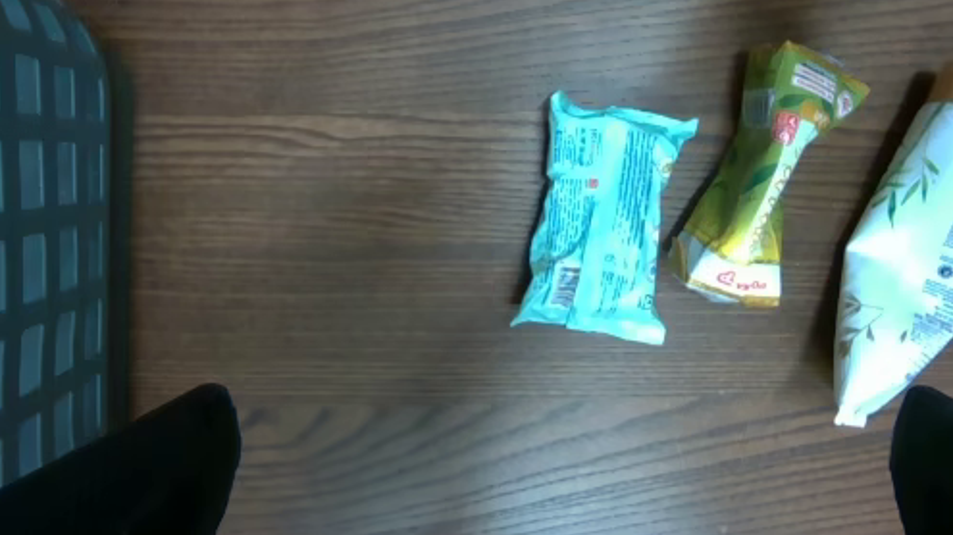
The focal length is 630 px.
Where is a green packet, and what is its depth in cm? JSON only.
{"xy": [798, 99], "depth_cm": 29.4}
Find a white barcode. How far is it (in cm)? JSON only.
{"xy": [759, 99], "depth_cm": 30.8}
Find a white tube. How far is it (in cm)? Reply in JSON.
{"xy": [919, 245], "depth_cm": 33.3}
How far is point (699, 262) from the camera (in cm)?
30.9
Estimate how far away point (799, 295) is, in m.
0.366
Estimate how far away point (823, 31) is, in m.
0.358
